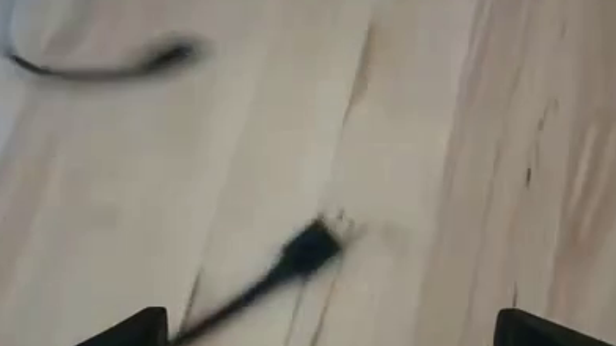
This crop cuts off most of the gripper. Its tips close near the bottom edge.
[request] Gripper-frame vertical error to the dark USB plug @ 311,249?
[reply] down 21 mm
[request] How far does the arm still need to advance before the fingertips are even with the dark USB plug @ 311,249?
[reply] 107 mm
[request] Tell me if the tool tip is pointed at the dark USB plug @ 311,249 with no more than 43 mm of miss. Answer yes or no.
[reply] yes
